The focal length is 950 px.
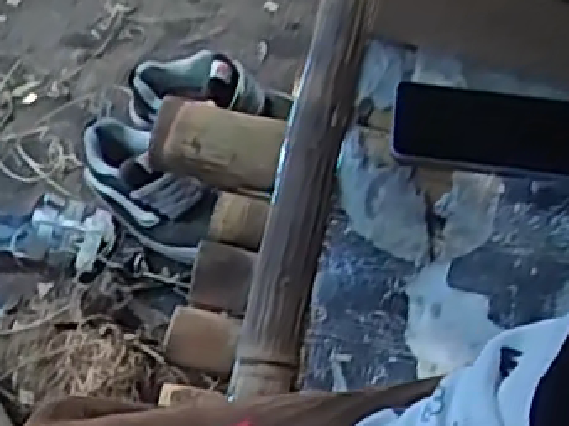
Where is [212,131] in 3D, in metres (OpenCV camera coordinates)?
(-0.057, -0.064, 0.751)

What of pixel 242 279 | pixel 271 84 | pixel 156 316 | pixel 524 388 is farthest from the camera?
pixel 271 84

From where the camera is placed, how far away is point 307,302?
0.70 m

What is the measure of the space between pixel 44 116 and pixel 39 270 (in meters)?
0.28

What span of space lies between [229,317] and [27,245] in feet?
2.06

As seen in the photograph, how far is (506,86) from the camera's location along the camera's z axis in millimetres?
764

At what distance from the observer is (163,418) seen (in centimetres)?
60.6

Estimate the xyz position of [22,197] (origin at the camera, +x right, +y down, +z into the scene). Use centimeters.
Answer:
(-36.8, -2.2, 133.7)

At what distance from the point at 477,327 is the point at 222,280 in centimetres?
19.0

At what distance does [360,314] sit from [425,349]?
5.3 centimetres

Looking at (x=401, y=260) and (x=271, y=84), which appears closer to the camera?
(x=401, y=260)

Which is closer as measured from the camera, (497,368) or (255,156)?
(497,368)

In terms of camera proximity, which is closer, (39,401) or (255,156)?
(255,156)

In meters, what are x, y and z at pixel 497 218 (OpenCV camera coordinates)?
(0.163, 0.005, 0.734)

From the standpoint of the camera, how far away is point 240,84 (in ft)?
4.40

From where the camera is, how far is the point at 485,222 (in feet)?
2.41

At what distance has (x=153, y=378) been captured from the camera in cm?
118.8

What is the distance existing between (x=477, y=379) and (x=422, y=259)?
241 mm

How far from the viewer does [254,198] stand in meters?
0.75

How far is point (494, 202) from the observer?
73.4 centimetres

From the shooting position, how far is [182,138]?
0.75m

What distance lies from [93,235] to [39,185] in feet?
0.52

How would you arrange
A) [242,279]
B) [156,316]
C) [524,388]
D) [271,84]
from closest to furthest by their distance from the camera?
[524,388], [242,279], [156,316], [271,84]
